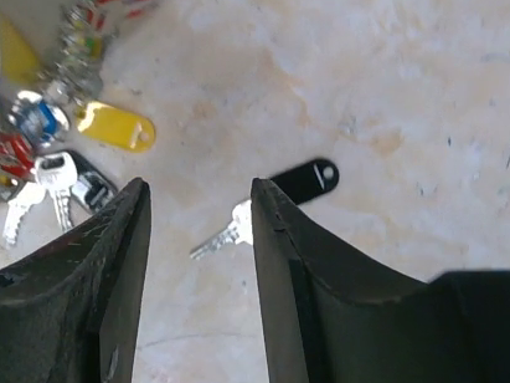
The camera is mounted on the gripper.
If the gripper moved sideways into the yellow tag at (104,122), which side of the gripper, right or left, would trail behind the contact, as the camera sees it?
right
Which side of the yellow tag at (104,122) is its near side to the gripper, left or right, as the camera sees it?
right
